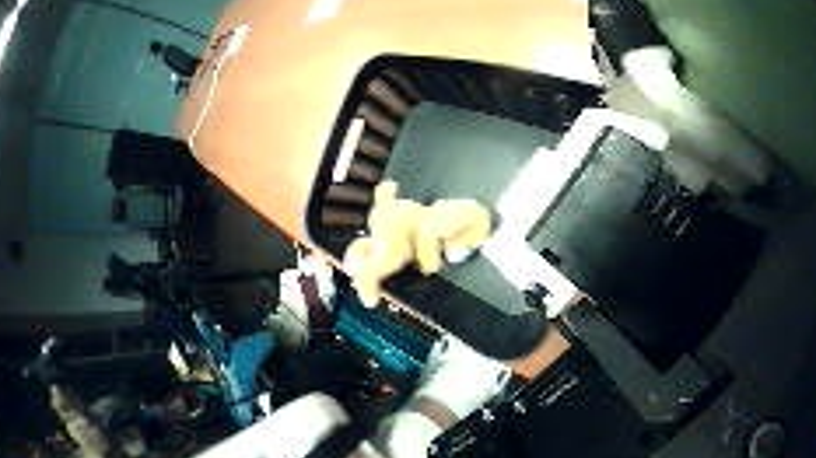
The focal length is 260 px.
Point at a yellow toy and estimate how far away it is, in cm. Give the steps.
Position in the image: (411, 235)
Edge pixels: (340, 265), (456, 200)
Size in pixels = √((456 − 340)² + (265 − 200)²) = 133 px
Physical size ≈ 16.9 cm
Distance = focal length × physical size / size in pixels = 260 × 16.9 / 133 = 33.0 cm
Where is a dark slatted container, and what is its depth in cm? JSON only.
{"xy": [439, 152], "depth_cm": 43.3}
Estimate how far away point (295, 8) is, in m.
0.763
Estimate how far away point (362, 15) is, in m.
0.562
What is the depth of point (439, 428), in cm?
27.4
